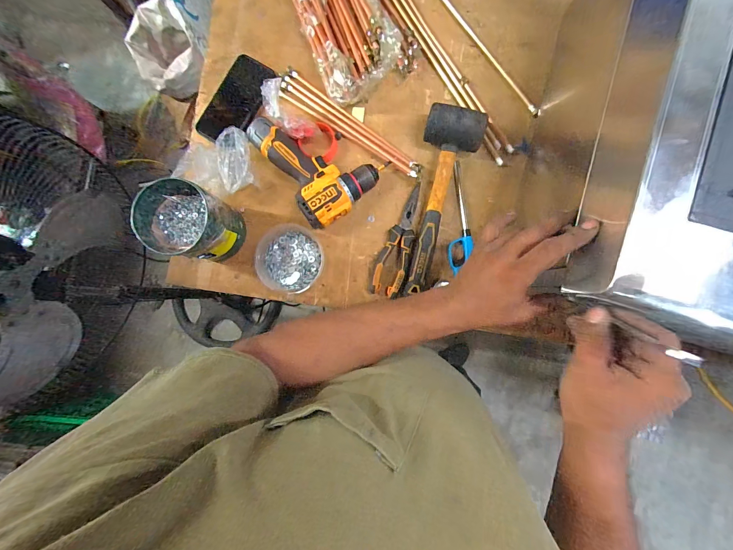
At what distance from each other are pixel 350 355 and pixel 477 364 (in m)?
1.137

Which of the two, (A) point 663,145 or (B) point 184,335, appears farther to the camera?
(B) point 184,335

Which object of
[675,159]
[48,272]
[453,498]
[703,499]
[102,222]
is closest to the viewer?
[453,498]

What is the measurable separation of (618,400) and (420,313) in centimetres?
17.8

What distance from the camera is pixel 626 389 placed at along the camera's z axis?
250 millimetres

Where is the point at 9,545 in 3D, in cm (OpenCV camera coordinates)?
(-14.0, 10.6, 12.2)

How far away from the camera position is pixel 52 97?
0.989 metres

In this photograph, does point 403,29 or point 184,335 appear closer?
point 403,29

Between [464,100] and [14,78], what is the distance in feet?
4.381

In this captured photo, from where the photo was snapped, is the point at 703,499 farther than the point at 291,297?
Yes

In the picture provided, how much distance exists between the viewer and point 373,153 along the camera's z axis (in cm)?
55.4

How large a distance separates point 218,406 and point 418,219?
422 mm

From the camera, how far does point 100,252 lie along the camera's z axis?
2.178 feet

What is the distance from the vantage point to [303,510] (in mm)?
156

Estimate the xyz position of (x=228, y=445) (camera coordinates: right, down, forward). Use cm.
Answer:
(-8.2, 10.1, 18.4)

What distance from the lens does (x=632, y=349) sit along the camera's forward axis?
0.248m

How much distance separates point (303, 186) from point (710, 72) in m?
0.461

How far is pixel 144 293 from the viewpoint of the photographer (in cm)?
89.6

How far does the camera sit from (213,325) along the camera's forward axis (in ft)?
4.327

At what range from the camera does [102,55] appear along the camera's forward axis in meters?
1.406

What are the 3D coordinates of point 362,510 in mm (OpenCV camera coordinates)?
(-2, 127, 167)

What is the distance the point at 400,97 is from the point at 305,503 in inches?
23.42

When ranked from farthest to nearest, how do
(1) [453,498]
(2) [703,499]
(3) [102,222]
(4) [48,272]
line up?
(2) [703,499], (3) [102,222], (4) [48,272], (1) [453,498]
